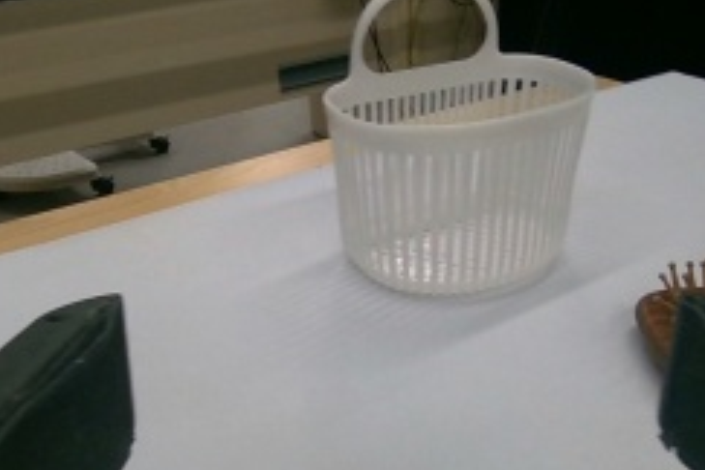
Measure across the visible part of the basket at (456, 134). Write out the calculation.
Real span ≈ 12.4 cm
Opposite edges: (325, 112), (576, 162)
Span in pixels = √((576 − 325)² + (162 − 112)²) = 256 px
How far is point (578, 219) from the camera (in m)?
0.389
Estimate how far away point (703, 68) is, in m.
1.369
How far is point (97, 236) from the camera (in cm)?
40.5
